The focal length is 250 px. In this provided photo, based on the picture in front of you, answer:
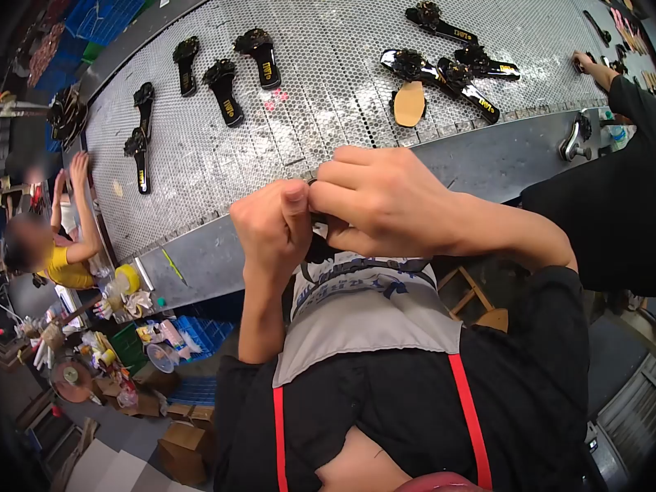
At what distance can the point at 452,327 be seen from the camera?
227 millimetres

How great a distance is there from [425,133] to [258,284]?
63.1cm

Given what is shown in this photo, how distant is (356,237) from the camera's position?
21.1cm

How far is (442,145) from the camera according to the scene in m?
0.610

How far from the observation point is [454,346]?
198 mm

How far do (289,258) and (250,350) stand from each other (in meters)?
0.195

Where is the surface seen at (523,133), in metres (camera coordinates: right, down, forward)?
(0.623, -0.348, 0.559)

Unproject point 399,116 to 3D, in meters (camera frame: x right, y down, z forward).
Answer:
(0.189, -0.340, 0.581)

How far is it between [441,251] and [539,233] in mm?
161

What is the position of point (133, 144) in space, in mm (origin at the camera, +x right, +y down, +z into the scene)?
(-682, -343, 630)

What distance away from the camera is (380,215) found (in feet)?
0.558

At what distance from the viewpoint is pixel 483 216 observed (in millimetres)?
199

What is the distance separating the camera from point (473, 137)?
0.587m

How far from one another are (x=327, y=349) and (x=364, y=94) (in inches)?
26.67

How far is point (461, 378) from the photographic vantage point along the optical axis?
0.549 feet

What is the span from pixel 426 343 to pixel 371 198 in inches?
5.48

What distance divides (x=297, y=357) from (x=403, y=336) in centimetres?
10.9

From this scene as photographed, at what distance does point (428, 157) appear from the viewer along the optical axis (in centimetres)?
62.9
